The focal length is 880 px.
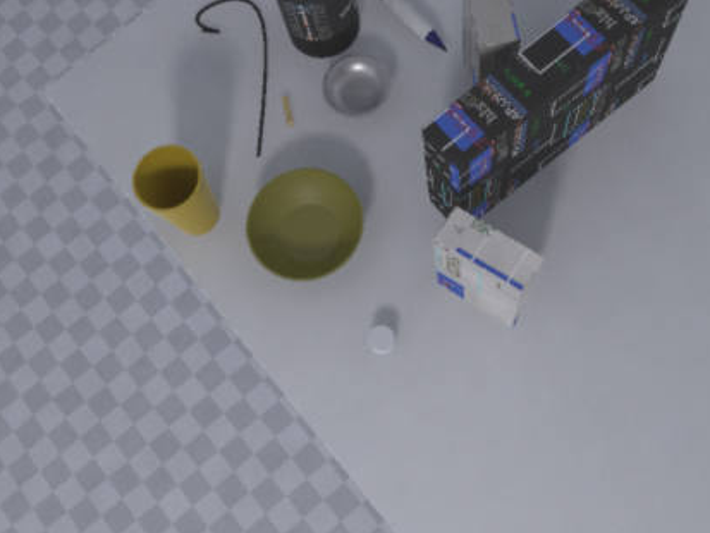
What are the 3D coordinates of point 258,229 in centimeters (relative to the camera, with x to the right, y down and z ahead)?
(-10.7, -4.1, 96.9)

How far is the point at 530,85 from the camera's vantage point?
2.607ft

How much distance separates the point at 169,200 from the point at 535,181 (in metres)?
0.408

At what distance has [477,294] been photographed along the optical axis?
0.888m

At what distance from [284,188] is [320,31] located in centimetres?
18.2

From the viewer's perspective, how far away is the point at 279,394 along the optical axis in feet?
5.282

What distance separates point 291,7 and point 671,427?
58.8 cm

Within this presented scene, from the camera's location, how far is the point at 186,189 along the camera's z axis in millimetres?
995

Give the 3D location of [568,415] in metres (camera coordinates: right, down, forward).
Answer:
(0.216, 0.151, 0.896)

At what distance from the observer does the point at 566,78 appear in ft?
2.600

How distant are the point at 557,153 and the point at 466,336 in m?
0.225

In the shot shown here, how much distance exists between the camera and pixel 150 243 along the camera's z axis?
1724mm

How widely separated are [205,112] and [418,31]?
10.59 inches

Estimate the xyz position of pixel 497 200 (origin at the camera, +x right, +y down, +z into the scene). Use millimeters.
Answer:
(154, -72, 952)

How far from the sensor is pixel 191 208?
2.981 feet

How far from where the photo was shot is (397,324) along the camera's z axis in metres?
0.943

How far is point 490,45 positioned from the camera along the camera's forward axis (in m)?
0.825

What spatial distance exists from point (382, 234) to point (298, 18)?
0.841 ft
